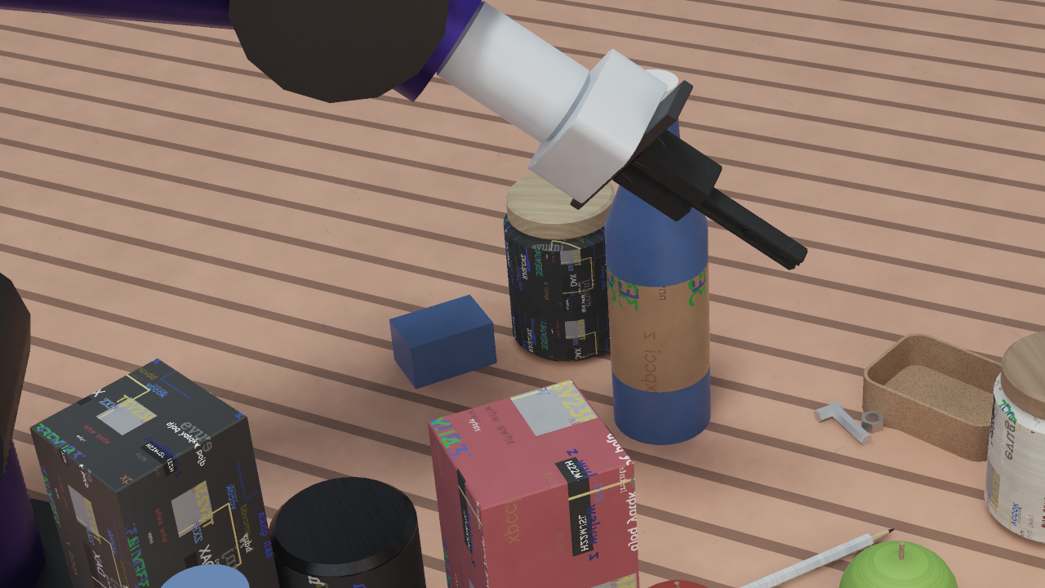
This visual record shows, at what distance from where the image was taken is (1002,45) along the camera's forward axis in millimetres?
1525

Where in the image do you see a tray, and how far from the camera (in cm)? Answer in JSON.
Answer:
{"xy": [934, 394], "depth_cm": 112.8}

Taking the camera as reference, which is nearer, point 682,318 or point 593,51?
point 682,318

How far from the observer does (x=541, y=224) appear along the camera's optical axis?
44.50 inches

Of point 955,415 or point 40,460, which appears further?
point 955,415

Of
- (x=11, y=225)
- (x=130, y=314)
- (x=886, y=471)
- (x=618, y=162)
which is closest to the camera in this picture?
(x=618, y=162)

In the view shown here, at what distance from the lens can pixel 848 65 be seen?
1513 millimetres

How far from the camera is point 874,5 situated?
1.607 meters

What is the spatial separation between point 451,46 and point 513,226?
0.931 ft

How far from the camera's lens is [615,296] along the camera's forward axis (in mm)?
1067

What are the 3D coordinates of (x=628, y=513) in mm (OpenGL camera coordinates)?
(46, -95, -792)

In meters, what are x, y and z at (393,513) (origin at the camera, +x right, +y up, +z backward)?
(-0.064, -0.108, -0.902)

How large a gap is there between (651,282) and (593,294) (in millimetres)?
117

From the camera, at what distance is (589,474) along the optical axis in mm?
773

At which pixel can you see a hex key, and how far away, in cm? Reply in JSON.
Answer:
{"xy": [842, 420], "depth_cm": 110.7}

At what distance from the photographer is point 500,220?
1.343 meters

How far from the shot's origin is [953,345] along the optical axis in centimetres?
113.0

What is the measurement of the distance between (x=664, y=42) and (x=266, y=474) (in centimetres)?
63.2

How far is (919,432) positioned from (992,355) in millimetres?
101
